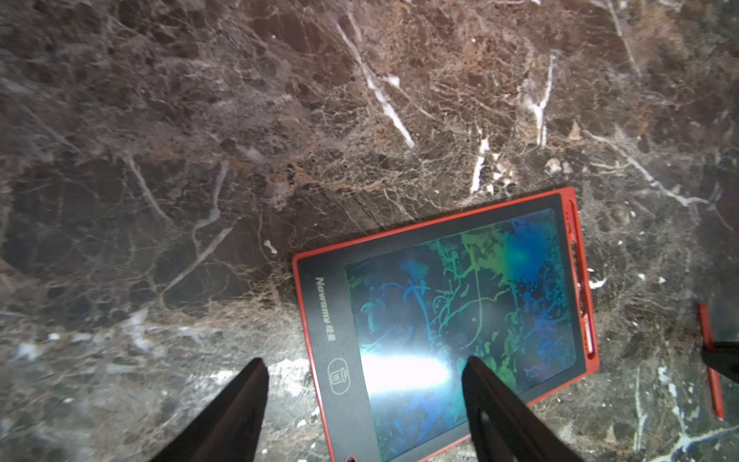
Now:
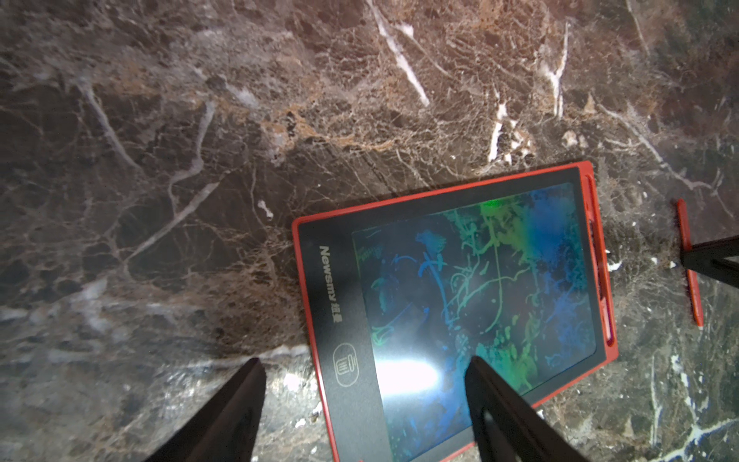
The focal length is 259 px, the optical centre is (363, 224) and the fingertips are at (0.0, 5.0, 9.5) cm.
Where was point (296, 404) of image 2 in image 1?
[298, 408]
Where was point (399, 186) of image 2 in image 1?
[386, 221]
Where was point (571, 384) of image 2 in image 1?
[551, 393]
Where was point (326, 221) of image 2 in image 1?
[321, 256]
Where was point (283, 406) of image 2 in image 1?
[287, 409]
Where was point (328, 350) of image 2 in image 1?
[324, 364]
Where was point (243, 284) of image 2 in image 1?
[253, 310]
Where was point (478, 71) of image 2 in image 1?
[461, 110]
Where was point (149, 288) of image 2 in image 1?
[179, 315]
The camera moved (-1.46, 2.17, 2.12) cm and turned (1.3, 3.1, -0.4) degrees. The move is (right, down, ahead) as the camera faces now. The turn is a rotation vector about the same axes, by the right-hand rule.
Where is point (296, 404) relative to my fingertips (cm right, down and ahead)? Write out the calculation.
Same point in image 1: (298, 408)
Lens distortion: small
With the camera's turn undone = (298, 408) rotated by (-1.3, -3.1, 0.4) degrees = (280, 419)
Disparity in x = 280 - 296 = -16 px
Pixels from centre = 280 - 363 = -83 px
Depth = (focal length · move right - pixels from centre · move ahead) / disparity = (259 · (-1.46) - (-83) · 2.12) / (-16) = (-378.14 - (-175.96)) / (-16) = -202.18 / (-16) = 12.6 cm
Right of the camera ≈ -3.2 cm
Down from the camera ≈ 8.2 cm
From the fingertips = (right, down, depth) - fingertips = (-3.2, 8.2, 12.6) - (0.0, 5.0, 9.5) = (-3.2, 3.2, 3.1) cm
If I closed now, would that point be between the fingertips? no
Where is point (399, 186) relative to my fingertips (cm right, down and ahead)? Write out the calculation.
Same point in image 1: (386, 221)
Lens distortion: small
With the camera's turn undone = (386, 221) rotated by (-1.3, -3.1, 0.4) degrees = (372, 227)
Disparity in y = 227 - 186 = 41 px
Pixels from centre = 227 - 224 = 3 px
Depth = (focal length · move down - pixels from centre · move ahead) / disparity = (259 · 2.17 - 3 · 2.12) / 41 = (562.03 - 6.36) / 41 = 555.67 / 41 = 13.6 cm
Right of the camera ≈ 1.9 cm
Down from the camera ≈ -1.8 cm
From the fingertips = (right, down, depth) - fingertips = (1.9, -1.8, 13.6) - (0.0, 5.0, 9.5) = (1.9, -6.8, 4.1) cm
If I closed now, would that point be between the fingertips? no
